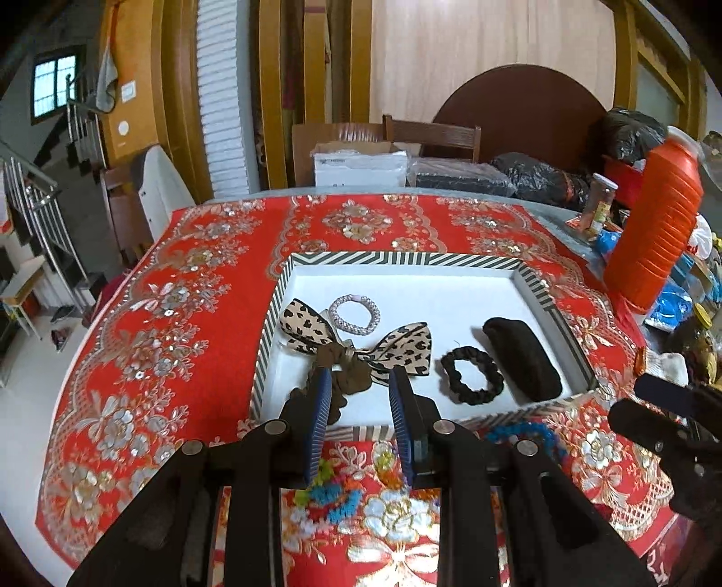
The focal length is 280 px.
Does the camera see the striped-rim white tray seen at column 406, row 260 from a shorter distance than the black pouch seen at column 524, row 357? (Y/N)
N

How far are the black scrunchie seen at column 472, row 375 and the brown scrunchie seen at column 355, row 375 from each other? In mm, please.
119 millimeters

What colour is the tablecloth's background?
The tablecloth's background is red.

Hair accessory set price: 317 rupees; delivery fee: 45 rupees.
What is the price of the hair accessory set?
317 rupees

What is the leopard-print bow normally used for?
It is normally used for tying or decorating hair.

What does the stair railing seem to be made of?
Shiny metal

